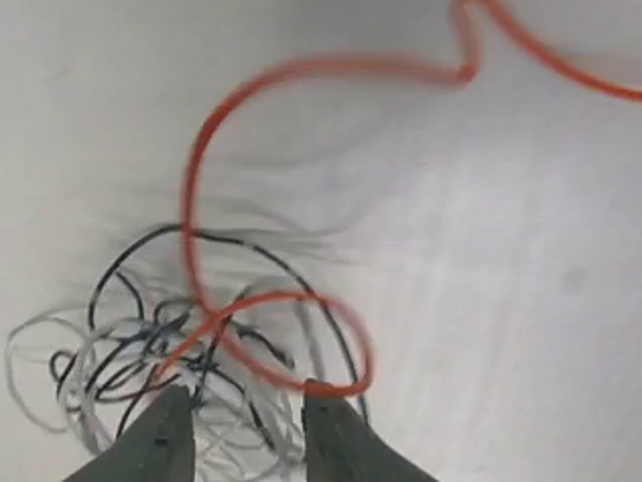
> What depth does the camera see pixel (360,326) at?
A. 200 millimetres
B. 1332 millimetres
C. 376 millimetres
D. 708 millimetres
A
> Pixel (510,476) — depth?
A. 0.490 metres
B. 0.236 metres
B
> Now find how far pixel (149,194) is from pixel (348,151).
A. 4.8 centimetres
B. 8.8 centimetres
A
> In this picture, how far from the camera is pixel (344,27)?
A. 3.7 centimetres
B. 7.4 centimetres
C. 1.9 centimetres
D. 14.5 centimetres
D
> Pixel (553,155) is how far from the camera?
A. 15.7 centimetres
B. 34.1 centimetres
A
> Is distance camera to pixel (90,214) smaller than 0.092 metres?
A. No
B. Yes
A
